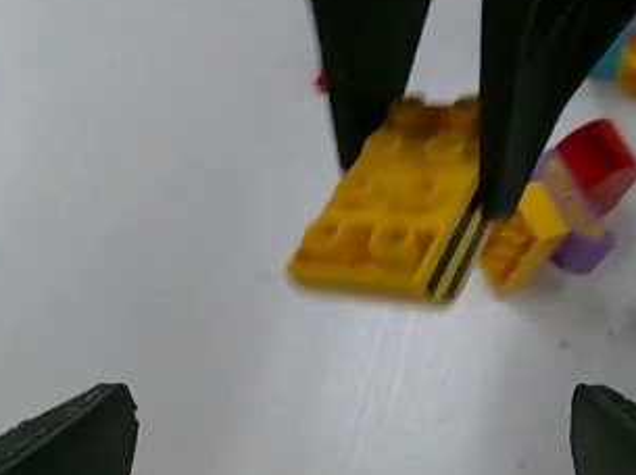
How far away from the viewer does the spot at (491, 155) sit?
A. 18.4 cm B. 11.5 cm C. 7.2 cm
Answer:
A. 18.4 cm
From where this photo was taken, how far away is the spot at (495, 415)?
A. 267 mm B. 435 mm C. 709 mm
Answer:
B. 435 mm
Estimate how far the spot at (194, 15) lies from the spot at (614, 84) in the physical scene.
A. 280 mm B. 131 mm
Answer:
A. 280 mm
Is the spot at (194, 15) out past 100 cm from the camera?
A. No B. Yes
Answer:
A. No
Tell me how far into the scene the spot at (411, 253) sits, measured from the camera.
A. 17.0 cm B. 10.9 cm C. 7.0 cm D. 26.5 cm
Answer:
A. 17.0 cm
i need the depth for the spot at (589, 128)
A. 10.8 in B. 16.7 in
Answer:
B. 16.7 in
